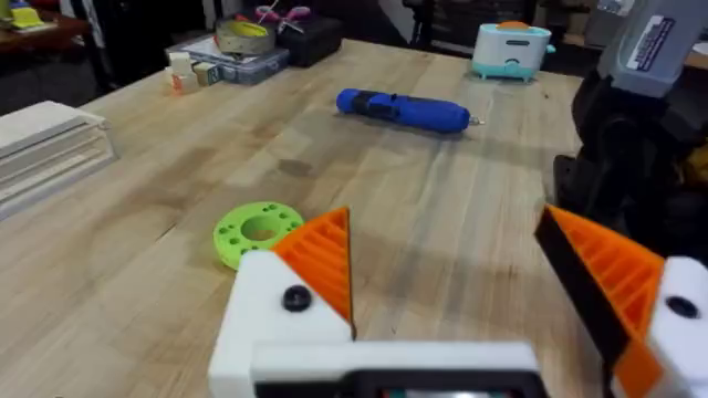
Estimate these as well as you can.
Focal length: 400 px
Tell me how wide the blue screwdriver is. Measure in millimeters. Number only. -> 40
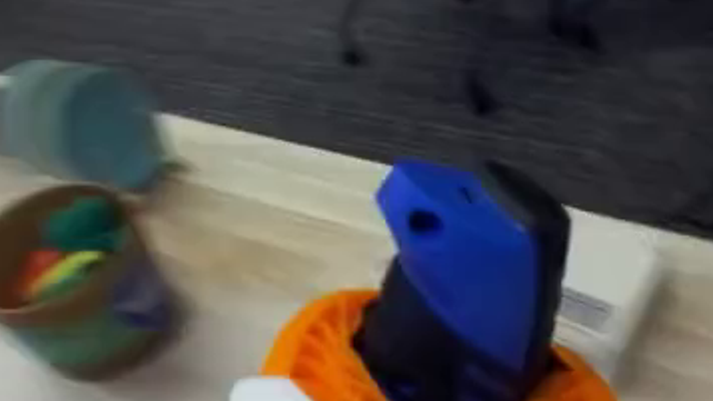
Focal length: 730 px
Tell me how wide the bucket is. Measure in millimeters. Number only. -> 115
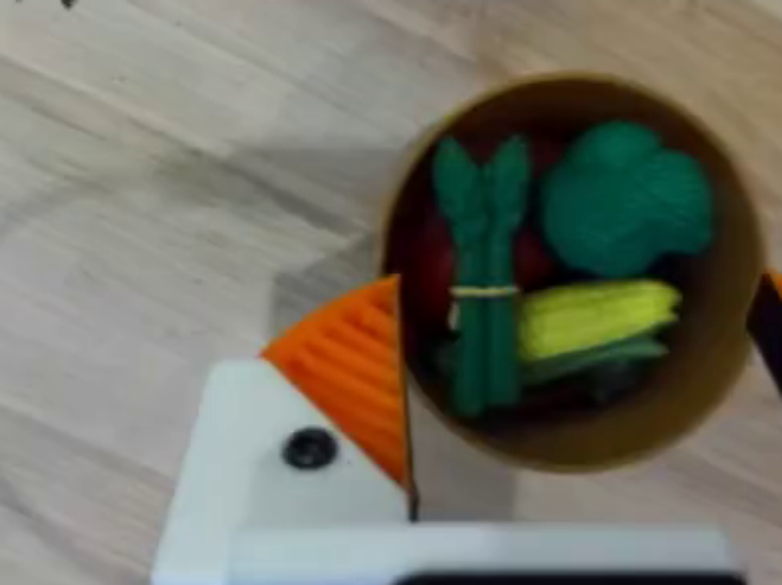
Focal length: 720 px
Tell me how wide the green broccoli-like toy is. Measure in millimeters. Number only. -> 54
